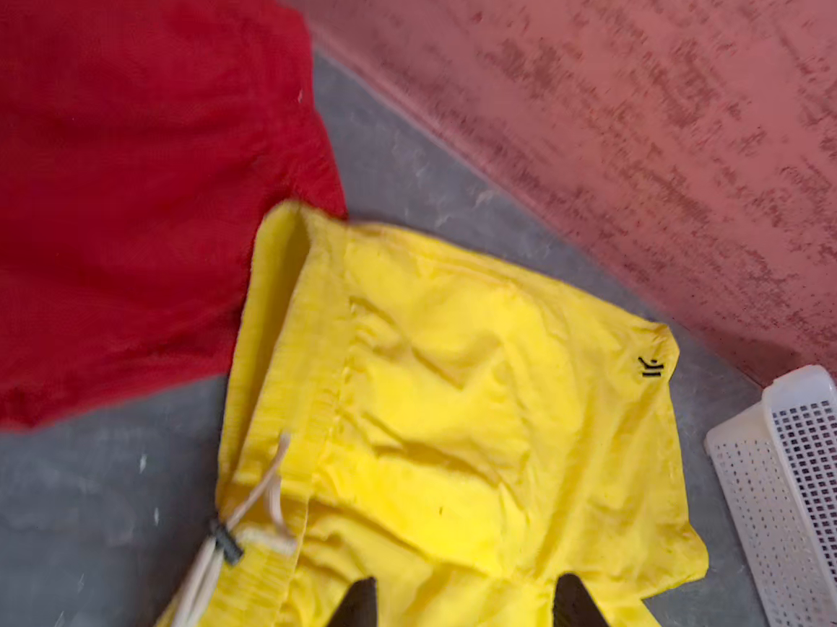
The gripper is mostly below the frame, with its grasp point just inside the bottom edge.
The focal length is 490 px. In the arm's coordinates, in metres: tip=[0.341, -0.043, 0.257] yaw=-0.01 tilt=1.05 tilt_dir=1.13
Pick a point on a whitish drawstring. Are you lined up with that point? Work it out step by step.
Whitish drawstring: pixel (193, 597)
Going straight down, the gripper lands at: (218, 586)
Gap right in the image ~ -0.010 m
Gap up in the image ~ -0.003 m
Image right, in the arm's axes = (cos(yaw), sin(yaw)) = (cos(-0.01), sin(-0.01)) = (1.000, -0.010)
Image up, in the arm's axes = (-sin(yaw), cos(yaw)) = (0.010, 1.000)
Move = gap right * image right + gap up * image up = -0.010 * (1.000, -0.010) + (-0.003) * (0.010, 1.000) = (-0.010, -0.003) m
Goal = tip + move = (0.341, -0.043) + (-0.010, -0.003) = (0.331, -0.046) m
Length of the move = sqrt((-0.010)**2 + (-0.003)**2) = 0.010 m
Lined up (within 0.02 m)? 0.010 < 0.02, so yes
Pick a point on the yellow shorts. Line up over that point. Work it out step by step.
Yellow shorts: pixel (463, 389)
Going straight down, the gripper lands at: (218, 586)
Gap right in the image ~ 0.172 m
Gap up in the image ~ 0.137 m
Image right, in the arm's axes = (cos(yaw), sin(yaw)) = (cos(-0.01), sin(-0.01)) = (1.000, -0.010)
Image up, in the arm's axes = (-sin(yaw), cos(yaw)) = (0.010, 1.000)
Move = gap right * image right + gap up * image up = 0.172 * (1.000, -0.010) + 0.137 * (0.010, 1.000) = (0.173, 0.135) m
Goal = tip + move = (0.341, -0.043) + (0.173, 0.135) = (0.514, 0.092) m
Length of the move = sqrt(0.173**2 + 0.135**2) = 0.219 m
Lined up before moving (within 0.02 m)? 0.219 >= 0.02, so no
